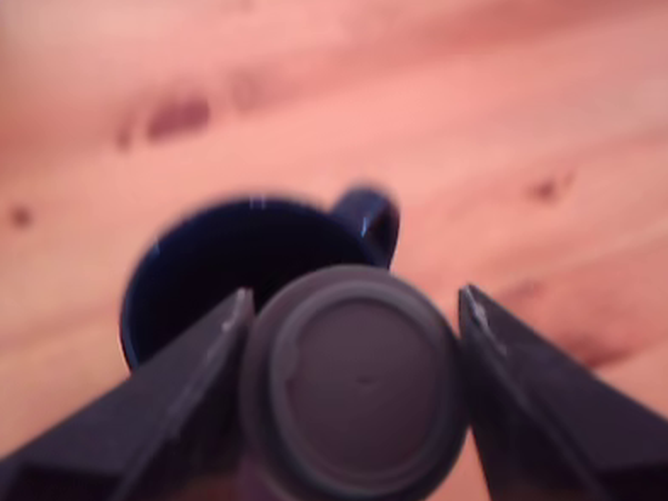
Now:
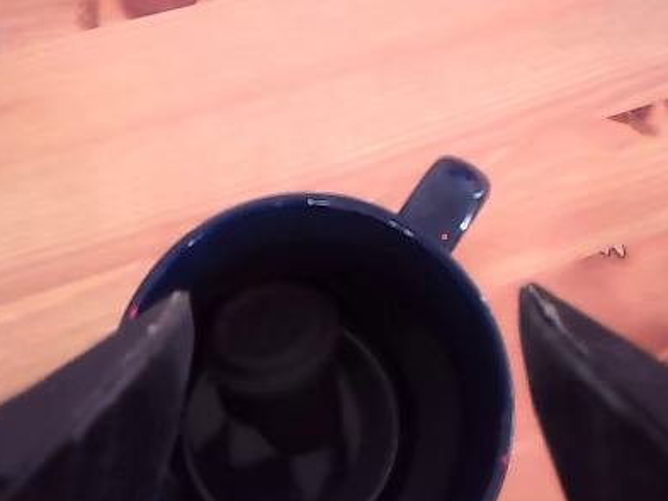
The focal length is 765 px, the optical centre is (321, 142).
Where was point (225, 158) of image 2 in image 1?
hidden
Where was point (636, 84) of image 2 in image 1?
[541, 167]
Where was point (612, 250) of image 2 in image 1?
[529, 285]
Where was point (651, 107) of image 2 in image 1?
[554, 183]
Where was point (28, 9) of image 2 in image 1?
[79, 142]
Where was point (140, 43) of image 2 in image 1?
[159, 159]
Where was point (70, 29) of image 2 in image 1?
[108, 152]
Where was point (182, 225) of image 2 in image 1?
hidden
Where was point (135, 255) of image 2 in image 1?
hidden
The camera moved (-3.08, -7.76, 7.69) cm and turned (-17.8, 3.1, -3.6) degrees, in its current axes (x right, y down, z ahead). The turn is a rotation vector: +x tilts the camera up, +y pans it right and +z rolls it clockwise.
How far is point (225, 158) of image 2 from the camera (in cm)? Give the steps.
Match in image 1: hidden, so can't triangulate
Depth by eye: about 27.3 cm
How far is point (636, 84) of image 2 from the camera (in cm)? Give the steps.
Match in image 1: (541, 167)
Lens distortion: small
Without the rotation = (541, 167) rotated by (17.8, -3.1, 3.6) degrees = (509, -62)
Parallax in y = -62 - 84 = -146 px
Pixels from centre = -62 - 142 = -204 px
Depth = (focal length * move down - pixels from centre * move ahead) / parallax = (765 * (-7.76) - (-204) * 7.69) / (-146) = (-5936.4 - (-1568.76)) / (-146) = -4367.64 / (-146) = 29.9 cm
